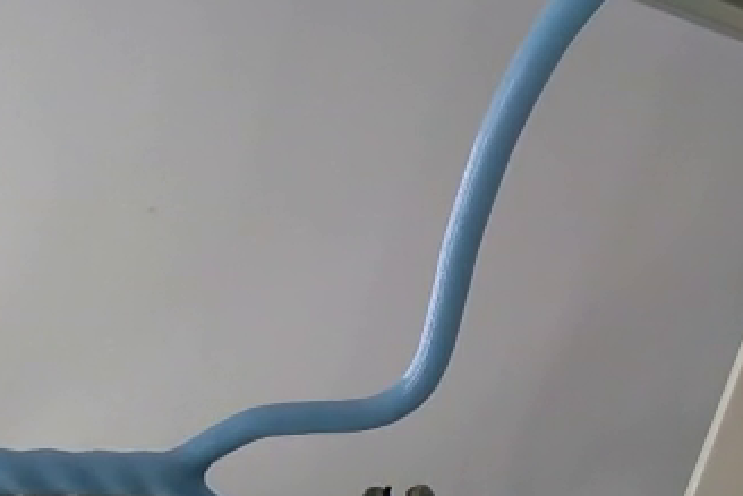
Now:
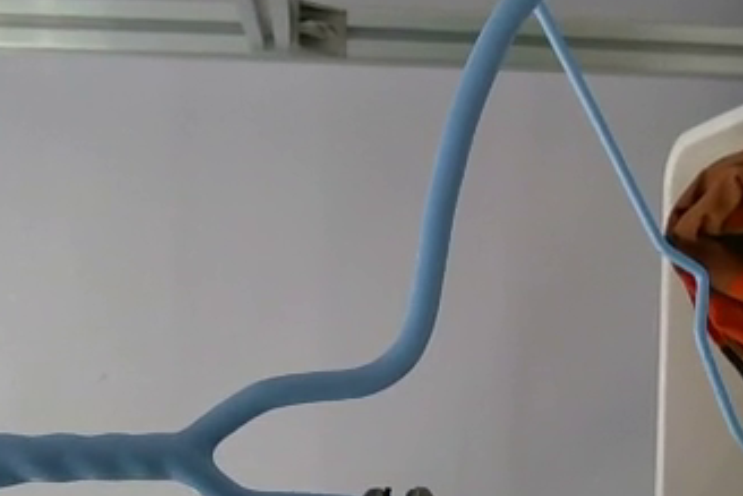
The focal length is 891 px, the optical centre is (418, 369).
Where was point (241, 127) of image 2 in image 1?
out of view
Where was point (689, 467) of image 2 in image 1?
[725, 486]
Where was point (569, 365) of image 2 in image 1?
[628, 344]
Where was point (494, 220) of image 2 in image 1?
[605, 173]
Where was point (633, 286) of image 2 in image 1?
[719, 284]
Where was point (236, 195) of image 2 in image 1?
[348, 62]
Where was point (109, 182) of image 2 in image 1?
[219, 5]
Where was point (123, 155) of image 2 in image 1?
out of view
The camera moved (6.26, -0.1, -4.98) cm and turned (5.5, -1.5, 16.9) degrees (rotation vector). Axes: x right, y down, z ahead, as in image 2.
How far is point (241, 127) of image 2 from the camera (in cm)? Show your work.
Same point in image 1: out of view, so can't triangulate
Depth ≈ 76.1 cm
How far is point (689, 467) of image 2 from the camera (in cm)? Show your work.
Same point in image 1: (725, 486)
Lens distortion: small
Corrected for the turn = (725, 486) rotated by (-5.5, 1.5, -16.9) degrees = (789, 474)
Shift in x = 789 − 689 = 100 px
Pixels from centre = 789 − 418 = 371 px
Depth = (focal length × move right − pixels from centre × move ahead) / shift = (891 × 6.26 − 371 × (-4.98)) / 100 = (5577.66 − (-1847.58)) / 100 = 7425.24 / 100 = 74.3 cm
